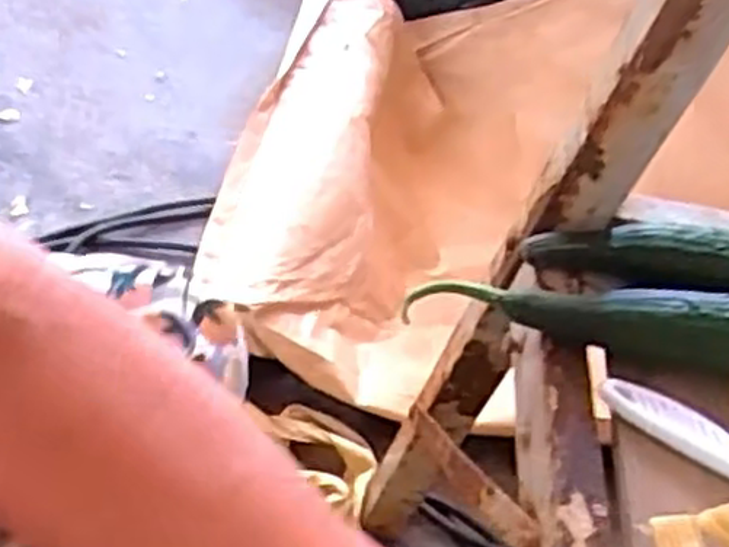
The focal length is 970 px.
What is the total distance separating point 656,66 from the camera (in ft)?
1.316

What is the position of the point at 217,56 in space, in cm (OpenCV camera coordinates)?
(-16.2, -23.4, 102.4)

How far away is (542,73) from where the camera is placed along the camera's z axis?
1.034 meters

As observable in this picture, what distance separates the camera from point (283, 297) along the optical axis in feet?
2.497

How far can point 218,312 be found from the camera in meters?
0.324

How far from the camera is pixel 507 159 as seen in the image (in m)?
0.963

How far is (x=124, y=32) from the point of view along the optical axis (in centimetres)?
102.3

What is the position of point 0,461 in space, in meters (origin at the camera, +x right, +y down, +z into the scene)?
(-0.092, 0.047, 0.232)

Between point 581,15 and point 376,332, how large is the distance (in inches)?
15.30

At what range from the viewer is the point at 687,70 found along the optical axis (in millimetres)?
401

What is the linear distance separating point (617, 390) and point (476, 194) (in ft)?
1.757

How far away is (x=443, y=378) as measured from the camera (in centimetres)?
59.0

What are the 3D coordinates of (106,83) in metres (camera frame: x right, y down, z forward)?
(-0.271, -0.198, 0.975)

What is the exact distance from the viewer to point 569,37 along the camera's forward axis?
100.4 cm
